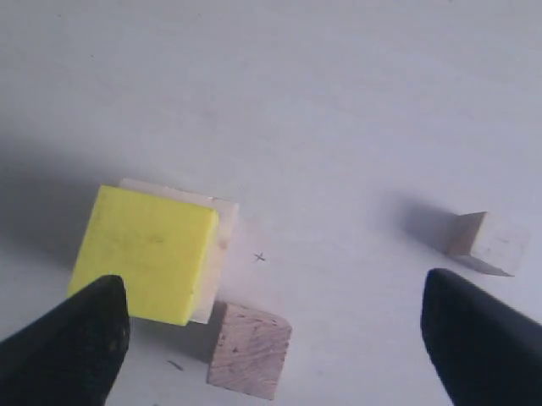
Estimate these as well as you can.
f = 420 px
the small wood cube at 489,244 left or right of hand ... right
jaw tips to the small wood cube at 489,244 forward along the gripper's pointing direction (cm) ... 19
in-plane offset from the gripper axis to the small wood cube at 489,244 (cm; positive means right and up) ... 17, -8
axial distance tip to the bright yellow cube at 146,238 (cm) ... 9
